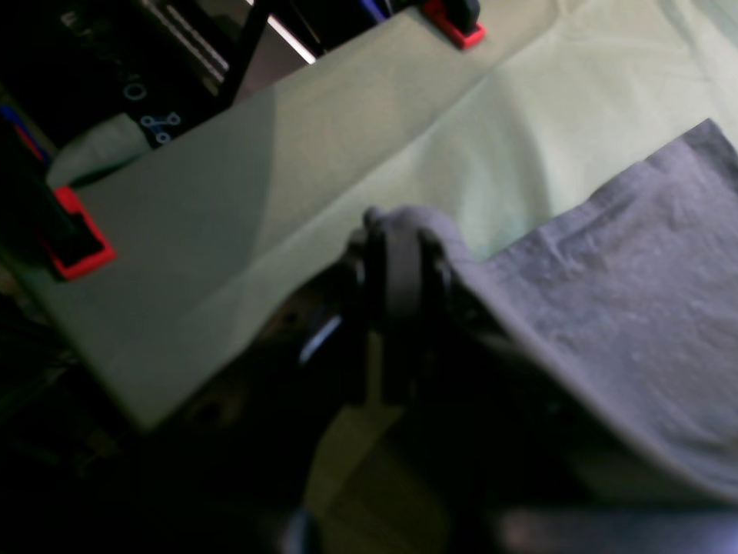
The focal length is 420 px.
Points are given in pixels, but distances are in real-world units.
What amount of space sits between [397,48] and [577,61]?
0.560 ft

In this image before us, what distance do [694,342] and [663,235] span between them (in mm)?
85

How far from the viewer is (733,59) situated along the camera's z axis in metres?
0.42

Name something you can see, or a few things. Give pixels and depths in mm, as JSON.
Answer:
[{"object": "shirt", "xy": [691, 308], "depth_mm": 297}, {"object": "table", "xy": [267, 192], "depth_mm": 278}]

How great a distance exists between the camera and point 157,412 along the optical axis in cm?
21.9

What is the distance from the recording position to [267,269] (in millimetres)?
258

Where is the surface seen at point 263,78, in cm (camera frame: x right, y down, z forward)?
(-17.9, -33.7, 71.6)

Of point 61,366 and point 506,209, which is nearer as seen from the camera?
point 506,209

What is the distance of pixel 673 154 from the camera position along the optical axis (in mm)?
352

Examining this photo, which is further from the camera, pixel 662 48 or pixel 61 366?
pixel 61 366

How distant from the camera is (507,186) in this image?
0.31 m

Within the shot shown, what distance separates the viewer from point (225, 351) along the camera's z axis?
0.774 ft

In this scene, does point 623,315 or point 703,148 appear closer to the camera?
point 623,315

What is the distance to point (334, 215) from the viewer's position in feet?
0.92

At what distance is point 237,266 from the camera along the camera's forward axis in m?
0.26

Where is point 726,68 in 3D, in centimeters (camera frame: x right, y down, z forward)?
(36.6, -21.4, 41.2)

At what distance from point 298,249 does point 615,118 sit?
30.1 cm

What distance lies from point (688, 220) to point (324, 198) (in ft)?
0.96
